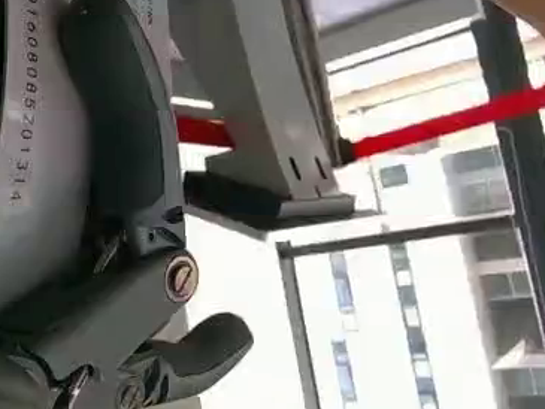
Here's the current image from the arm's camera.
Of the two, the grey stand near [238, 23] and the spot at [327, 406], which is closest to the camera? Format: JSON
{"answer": "grey stand near [238, 23]"}
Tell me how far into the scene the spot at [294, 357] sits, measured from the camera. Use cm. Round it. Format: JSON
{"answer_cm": 391}
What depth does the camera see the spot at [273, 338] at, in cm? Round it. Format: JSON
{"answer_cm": 375}
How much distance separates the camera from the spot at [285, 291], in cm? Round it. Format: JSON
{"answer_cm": 397}
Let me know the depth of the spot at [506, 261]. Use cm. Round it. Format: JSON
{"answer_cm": 359}
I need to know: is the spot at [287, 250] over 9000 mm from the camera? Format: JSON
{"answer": false}
